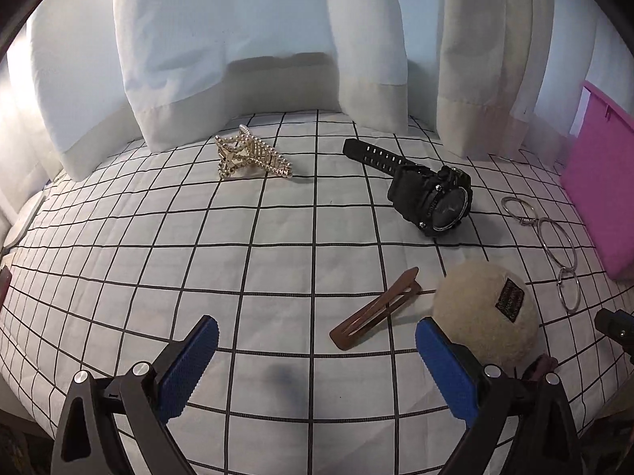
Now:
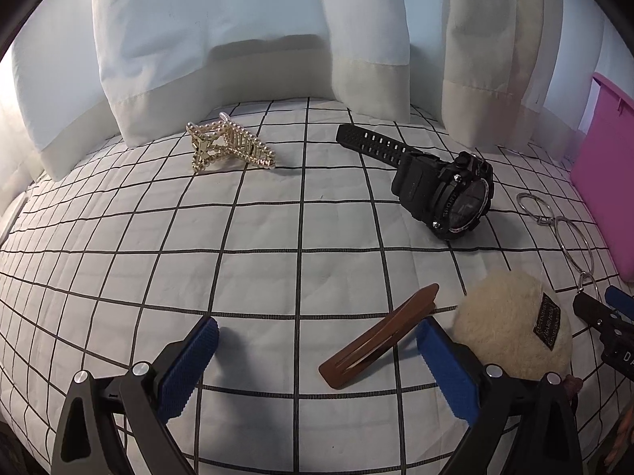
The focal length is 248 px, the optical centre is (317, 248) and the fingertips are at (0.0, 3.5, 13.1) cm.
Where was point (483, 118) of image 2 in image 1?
[473, 130]
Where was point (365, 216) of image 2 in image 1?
[367, 217]
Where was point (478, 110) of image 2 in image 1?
[469, 123]
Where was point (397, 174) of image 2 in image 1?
[392, 183]
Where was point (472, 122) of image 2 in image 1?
[463, 133]
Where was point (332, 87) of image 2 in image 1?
[338, 101]
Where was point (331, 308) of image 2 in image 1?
[339, 288]
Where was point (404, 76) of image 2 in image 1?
[403, 94]
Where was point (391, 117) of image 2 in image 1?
[391, 130]
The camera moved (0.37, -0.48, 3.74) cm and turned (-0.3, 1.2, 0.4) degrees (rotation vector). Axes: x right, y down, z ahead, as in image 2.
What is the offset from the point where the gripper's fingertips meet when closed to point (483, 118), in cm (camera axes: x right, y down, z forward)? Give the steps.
Same point in image 1: (473, 130)
Lens distortion: too large to triangulate
Depth ≈ 18.7 cm
Right of the camera ≈ 17.1 cm
Down from the camera ≈ -13.4 cm
From the fingertips = (right, down, depth) − fingertips = (17.1, -13.4, 18.7) − (0.0, 3.5, 13.1) = (17.1, -16.9, 5.6) cm
Between the fingers? no
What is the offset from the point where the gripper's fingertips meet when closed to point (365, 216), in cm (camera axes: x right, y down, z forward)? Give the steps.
Same point in image 1: (367, 217)
Lens distortion: small
With the camera's turn undone = (367, 217) rotated by (0.3, -1.2, -0.4) degrees = (361, 215)
Shift in x = 361 − 365 = -4 px, too small to triangulate
Depth ≈ 15.5 cm
Right of the camera = (x − centre x) × depth ÷ focal length = (365 − 317) × 15.5 ÷ 248 = 3.0 cm
Down from the camera = (y − centre y) × depth ÷ focal length = (216 − 248) × 15.5 ÷ 248 = -2.0 cm
From the fingertips = (right, down, depth) − fingertips = (3.0, -2.0, 15.5) − (0.0, 3.5, 13.1) = (3.0, -5.5, 2.4) cm
Between the fingers? no
